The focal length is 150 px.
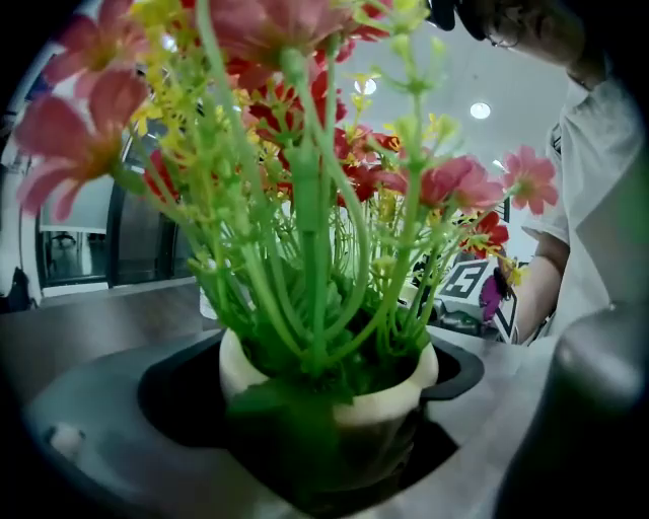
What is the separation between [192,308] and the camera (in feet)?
1.077
